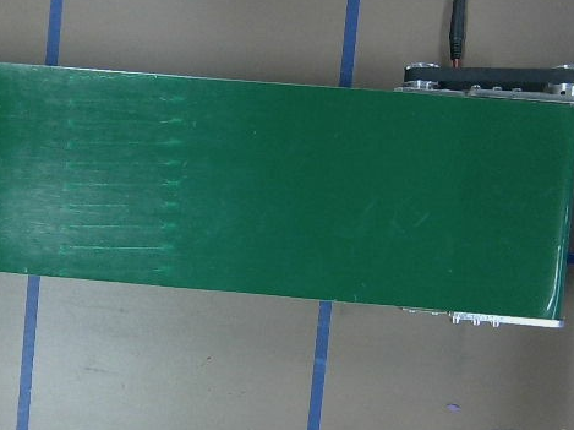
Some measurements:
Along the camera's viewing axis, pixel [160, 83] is 0.39 meters out.
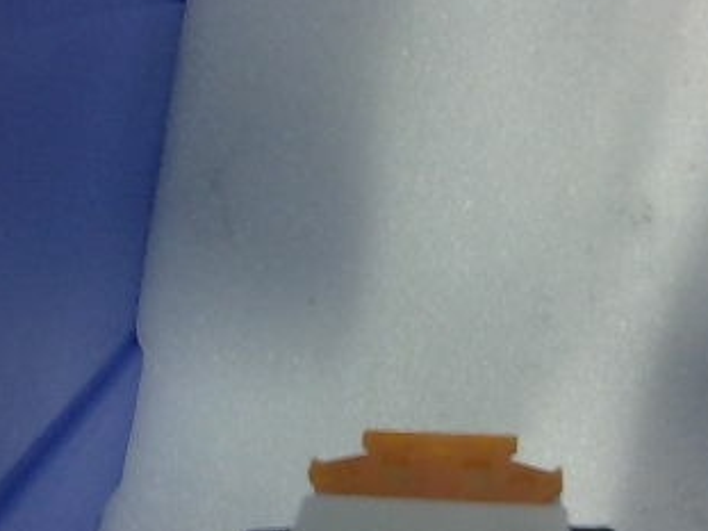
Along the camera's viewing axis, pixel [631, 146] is 0.23 meters out.
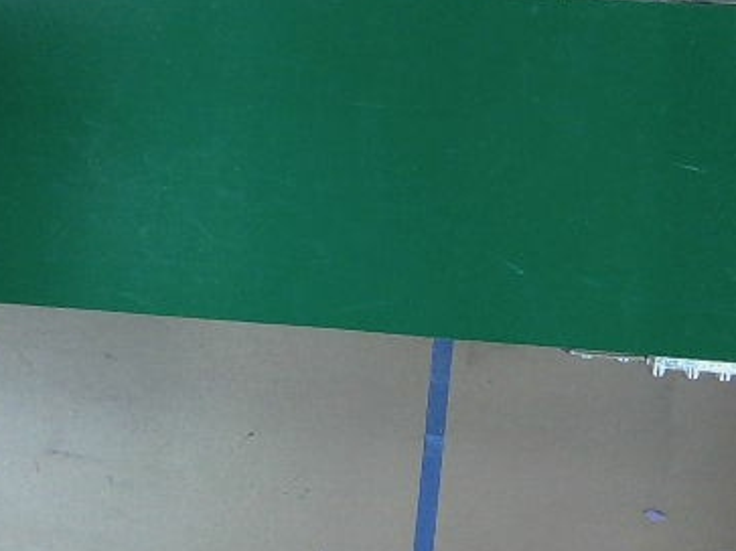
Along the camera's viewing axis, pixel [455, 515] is 0.47 meters out.
